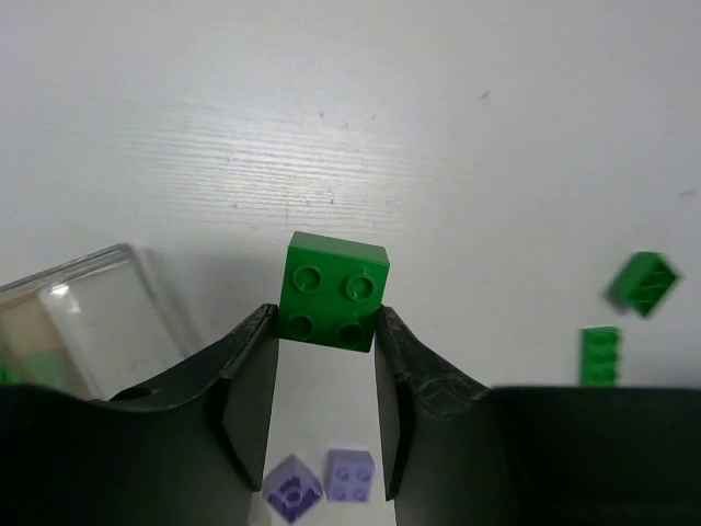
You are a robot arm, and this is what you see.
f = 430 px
Measure the gap from the fingertips to the green brick near x=599, y=340.
(A) 30.9 cm
(B) 54.8 cm
A
Exercise: find the lateral displacement from the fingertips to the green lego near x=334, y=279.
right: 0.3 cm
the depth at the green lego near x=334, y=279?
(A) 27.9 cm
(B) 13.2 cm
B
